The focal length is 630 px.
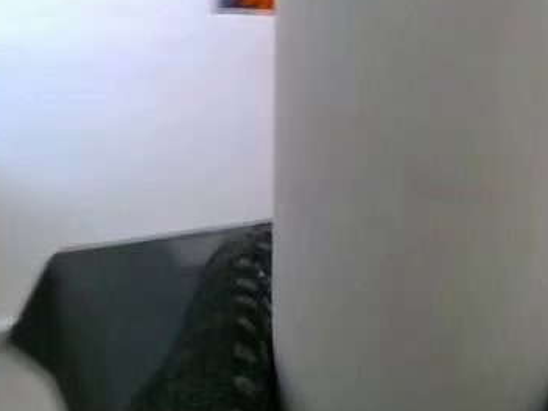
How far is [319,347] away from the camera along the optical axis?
60mm

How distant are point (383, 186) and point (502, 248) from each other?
0.040 feet

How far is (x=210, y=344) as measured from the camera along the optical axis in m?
0.07

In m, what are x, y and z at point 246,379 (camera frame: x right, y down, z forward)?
(-0.003, 0.017, 0.063)

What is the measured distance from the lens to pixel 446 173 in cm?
5.3

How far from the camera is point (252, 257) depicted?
7.8cm

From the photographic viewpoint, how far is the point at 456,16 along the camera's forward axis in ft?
0.17

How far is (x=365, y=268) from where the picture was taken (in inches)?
2.20

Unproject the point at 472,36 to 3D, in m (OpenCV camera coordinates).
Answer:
(0.016, -0.014, 0.051)

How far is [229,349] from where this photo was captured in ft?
0.21

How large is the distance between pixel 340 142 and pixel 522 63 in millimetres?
17

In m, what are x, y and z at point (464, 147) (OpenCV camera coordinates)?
(0.016, -0.005, 0.053)

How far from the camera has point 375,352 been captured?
0.188 feet

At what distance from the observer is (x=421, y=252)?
0.179ft

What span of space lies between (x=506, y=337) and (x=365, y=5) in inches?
1.29

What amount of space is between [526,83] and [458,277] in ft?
0.06
